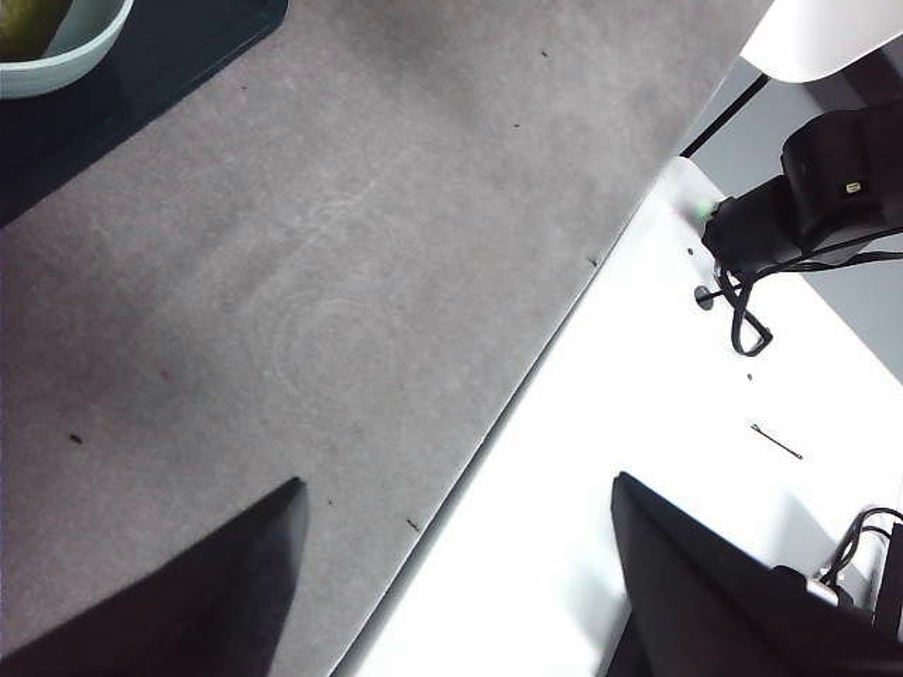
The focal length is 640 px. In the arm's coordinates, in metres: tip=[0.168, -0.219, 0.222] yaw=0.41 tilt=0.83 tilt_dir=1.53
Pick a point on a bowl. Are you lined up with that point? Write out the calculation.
Bowl: at (71, 58)
Spot straight below the gripper: (273, 549)
Offset right in the image ~ -0.110 m
Offset up in the image ~ 0.183 m
Image right, in the arm's axes = (cos(yaw), sin(yaw)) = (cos(0.41), sin(0.41)) = (0.917, 0.399)
Image up, in the arm's axes = (-sin(yaw), cos(yaw)) = (-0.399, 0.917)
Move = offset right * image right + offset up * image up = -0.110 * (0.917, 0.399) + 0.183 * (-0.399, 0.917) = (-0.174, 0.124) m
Goal = tip + move = (0.168, -0.219) + (-0.174, 0.124) = (-0.006, -0.095) m
Length of the move = sqrt((-0.174)**2 + 0.124**2) = 0.214 m
Lined up (within 0.02 m)? 0.214 >= 0.02, so no
